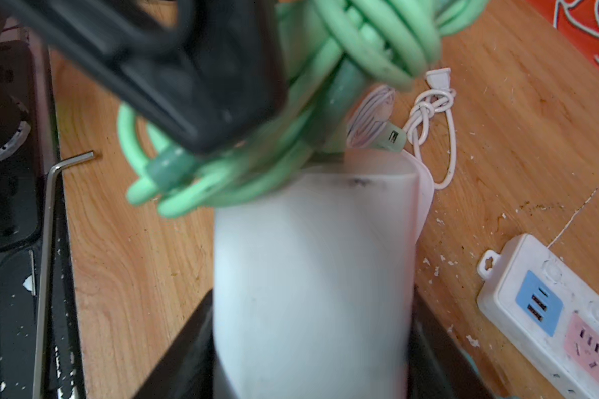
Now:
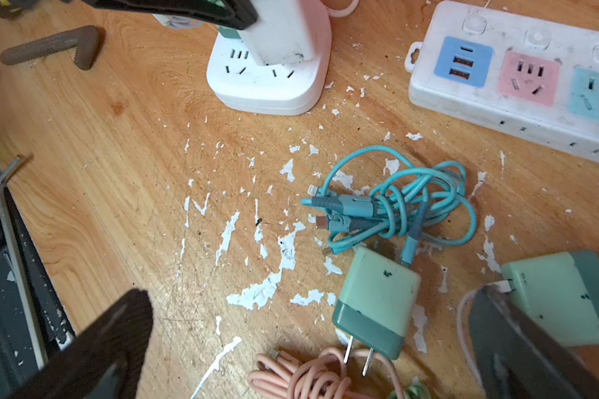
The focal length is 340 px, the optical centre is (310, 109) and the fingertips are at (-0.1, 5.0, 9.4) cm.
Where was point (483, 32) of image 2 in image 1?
[557, 283]
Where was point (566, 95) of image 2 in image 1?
out of view
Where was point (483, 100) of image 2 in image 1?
[551, 350]
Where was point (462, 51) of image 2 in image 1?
[539, 292]
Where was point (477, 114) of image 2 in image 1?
[537, 356]
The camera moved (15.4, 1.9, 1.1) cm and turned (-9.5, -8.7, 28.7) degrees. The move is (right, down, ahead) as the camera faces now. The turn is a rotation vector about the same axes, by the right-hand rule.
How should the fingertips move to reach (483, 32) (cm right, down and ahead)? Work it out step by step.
Match in image 1: (557, 283)
Lens distortion: small
With the camera's turn undone = (557, 283) rotated by (9.5, 8.7, -28.7) degrees = (680, 75)
Shift in x = 680 - 483 = 197 px
Pixels from centre = 680 - 310 = 370 px
Depth = (focal length × move right - pixels from centre × move ahead) / shift = (340 × 15.4 - 370 × 1.1) / 197 = (5236 - 407) / 197 = 4829 / 197 = 24.5 cm
Right of the camera ≈ 12.5 cm
Down from the camera ≈ -5.2 cm
Offset = (right, down, depth) - fingertips = (12.5, -5.2, 24.5) - (-0.1, 5.0, 9.4) = (12.6, -10.2, 15.1) cm
Would closing now pinch that exact spot? no
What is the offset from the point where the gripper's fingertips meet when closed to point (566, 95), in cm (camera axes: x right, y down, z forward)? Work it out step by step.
Match in image 1: out of view, so can't triangulate
Depth by eye ≈ 22.1 cm
Right of the camera = (x - centre x) × depth / focal length = (566 - 310) × 22.1 / 340 = 16.6 cm
Down from the camera = (y - centre y) × depth / focal length = (95 - 109) × 22.1 / 340 = -0.9 cm
Offset = (right, down, depth) - fingertips = (16.6, -0.9, 22.1) - (-0.1, 5.0, 9.4) = (16.7, -5.9, 12.7) cm
Would closing now pinch that exact spot? no
